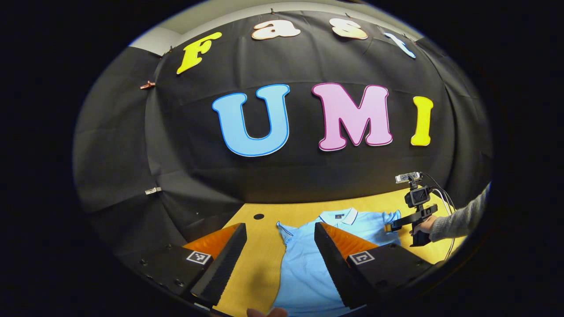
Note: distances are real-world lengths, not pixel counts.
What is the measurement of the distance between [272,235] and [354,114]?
62.7 centimetres

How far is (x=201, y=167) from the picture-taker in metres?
0.633

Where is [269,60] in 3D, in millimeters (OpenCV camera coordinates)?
(-48, -496, 461)

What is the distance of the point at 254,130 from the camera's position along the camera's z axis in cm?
55.3

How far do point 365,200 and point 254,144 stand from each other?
0.597 m

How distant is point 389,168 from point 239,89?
2.592ft

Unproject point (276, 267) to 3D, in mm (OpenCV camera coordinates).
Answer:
(-13, 354, 304)

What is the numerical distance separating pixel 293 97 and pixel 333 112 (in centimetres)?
17.3

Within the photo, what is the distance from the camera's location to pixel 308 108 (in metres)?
0.510

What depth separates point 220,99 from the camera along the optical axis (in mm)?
514

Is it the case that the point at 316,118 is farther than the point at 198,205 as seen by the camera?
No

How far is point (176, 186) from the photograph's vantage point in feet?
1.908

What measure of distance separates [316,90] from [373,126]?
0.292 metres

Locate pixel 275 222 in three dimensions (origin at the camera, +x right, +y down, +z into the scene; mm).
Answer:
(-25, 296, 549)

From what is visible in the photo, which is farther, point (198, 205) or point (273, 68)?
point (198, 205)

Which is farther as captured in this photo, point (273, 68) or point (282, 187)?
point (282, 187)

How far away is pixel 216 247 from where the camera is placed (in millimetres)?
88

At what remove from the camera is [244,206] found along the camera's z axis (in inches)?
28.41

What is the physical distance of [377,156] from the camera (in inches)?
20.52

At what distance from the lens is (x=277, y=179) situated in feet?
2.077

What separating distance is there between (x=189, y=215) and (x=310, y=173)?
69.6 centimetres
